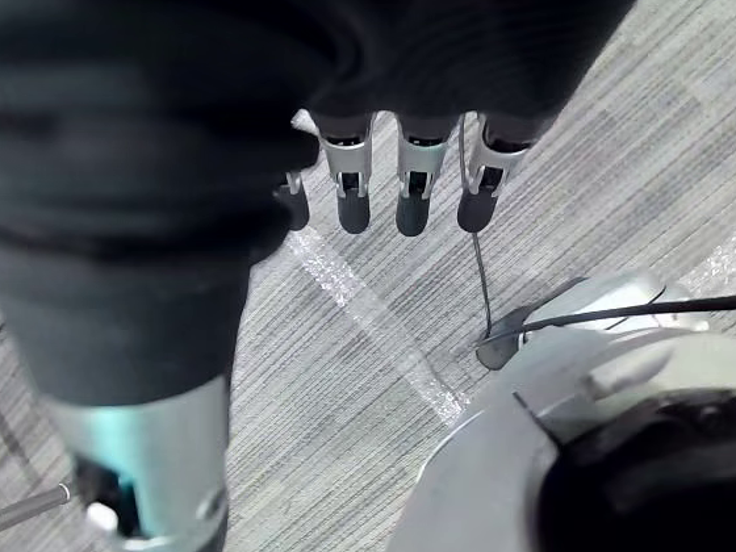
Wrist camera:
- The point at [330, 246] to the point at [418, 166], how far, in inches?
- 19.9 in.
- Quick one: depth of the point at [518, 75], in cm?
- 7.5 cm.
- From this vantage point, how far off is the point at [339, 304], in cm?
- 63.5 cm.
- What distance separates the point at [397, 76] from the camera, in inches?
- 2.8 in.
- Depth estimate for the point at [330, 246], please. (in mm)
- 646 mm.
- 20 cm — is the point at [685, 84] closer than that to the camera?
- Nope.
